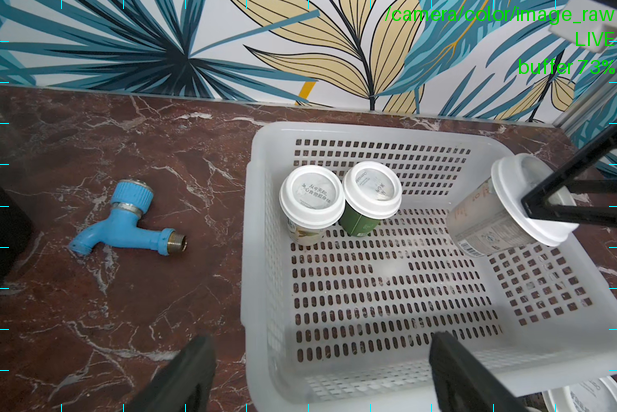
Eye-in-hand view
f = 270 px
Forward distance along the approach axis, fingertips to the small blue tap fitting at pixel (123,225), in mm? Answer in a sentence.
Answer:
In the pointing direction, the distance still to close between the jaws and the small blue tap fitting at pixel (123,225) is 182 millimeters.
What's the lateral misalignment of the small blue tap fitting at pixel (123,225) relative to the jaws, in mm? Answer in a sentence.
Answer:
Measured sideways from the fingers, the position of the small blue tap fitting at pixel (123,225) is 213 millimeters to the left.
